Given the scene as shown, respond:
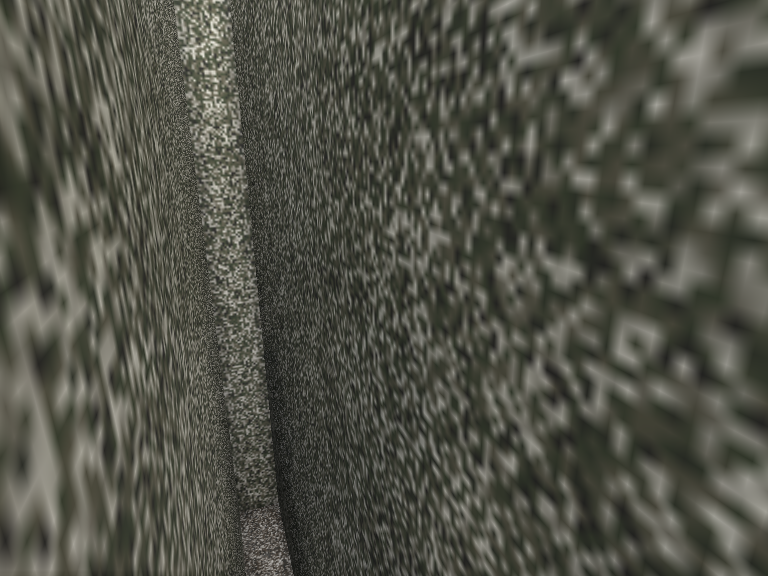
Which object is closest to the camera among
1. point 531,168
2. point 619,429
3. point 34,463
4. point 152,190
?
point 34,463

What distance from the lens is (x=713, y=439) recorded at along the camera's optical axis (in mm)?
97

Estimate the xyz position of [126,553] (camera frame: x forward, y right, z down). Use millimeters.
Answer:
(103, -58, 59)

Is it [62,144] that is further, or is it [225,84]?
[225,84]

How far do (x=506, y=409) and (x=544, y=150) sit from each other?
3.62 inches

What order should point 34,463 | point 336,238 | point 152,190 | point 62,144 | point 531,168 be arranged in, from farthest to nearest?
point 336,238 > point 152,190 > point 531,168 > point 62,144 > point 34,463

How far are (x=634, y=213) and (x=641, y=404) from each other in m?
0.047

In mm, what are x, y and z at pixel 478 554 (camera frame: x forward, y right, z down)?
(205, 42, 118)

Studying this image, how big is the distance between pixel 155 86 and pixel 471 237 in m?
0.265

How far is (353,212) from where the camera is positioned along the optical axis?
0.326 m

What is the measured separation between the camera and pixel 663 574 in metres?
0.113

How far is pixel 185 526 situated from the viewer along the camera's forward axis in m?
0.202

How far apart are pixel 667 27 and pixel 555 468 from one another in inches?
4.85

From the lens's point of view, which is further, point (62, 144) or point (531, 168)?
point (531, 168)

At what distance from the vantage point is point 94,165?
0.386 feet

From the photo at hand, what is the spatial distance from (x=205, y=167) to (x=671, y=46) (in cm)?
118.8

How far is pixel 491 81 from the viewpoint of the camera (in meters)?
0.156

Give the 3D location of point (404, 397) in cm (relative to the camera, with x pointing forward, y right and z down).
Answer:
(27.1, 1.2, 6.4)

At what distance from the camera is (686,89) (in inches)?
3.70

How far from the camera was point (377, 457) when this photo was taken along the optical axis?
1.115 ft

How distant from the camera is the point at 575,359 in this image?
13.3 cm

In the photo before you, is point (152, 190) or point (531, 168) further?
point (152, 190)

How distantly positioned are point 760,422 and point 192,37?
4.109 feet
